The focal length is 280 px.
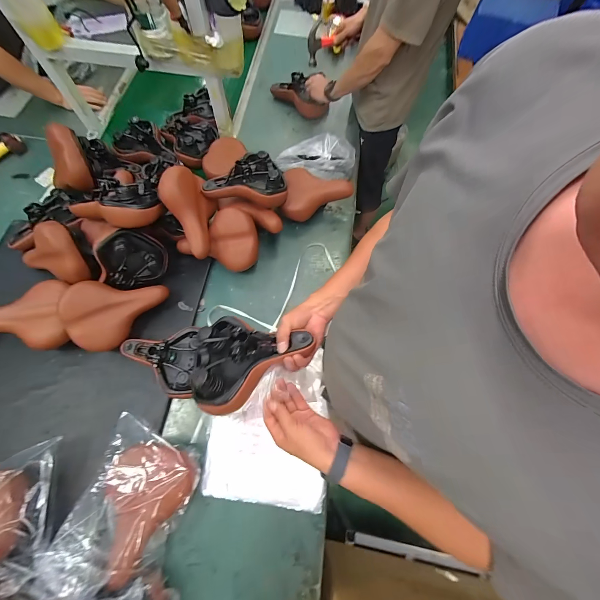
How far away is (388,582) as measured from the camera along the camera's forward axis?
721 mm

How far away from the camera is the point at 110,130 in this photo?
124.6 centimetres

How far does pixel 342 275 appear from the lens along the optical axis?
0.555m

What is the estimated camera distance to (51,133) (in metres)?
0.866

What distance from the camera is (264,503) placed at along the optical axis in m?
0.700

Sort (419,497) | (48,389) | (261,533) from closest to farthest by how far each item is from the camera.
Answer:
(419,497) → (261,533) → (48,389)

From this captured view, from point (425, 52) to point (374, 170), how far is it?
464 mm

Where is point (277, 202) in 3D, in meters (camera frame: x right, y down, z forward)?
(-0.068, -0.296, 0.858)

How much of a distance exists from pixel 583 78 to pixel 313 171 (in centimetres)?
89.3

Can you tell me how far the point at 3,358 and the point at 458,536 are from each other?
44.35 inches

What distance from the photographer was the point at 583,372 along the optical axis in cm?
14.9

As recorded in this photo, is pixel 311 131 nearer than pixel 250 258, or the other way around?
pixel 250 258

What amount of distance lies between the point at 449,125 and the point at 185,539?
0.926 meters

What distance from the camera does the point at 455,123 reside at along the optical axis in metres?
0.253

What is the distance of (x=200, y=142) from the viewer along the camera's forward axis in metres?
1.053

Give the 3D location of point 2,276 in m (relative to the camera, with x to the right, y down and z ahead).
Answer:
(-0.916, -0.073, 0.871)

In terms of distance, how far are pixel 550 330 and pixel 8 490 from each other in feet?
3.198

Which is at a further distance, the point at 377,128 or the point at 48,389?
the point at 377,128

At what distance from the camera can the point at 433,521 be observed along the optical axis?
0.363 m

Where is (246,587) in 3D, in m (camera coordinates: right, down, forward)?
(-0.121, 0.653, 0.643)

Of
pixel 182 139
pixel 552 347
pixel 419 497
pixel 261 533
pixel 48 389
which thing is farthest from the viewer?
pixel 182 139

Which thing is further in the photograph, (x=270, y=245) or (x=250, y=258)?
(x=270, y=245)

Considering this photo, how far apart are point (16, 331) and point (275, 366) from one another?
735 millimetres
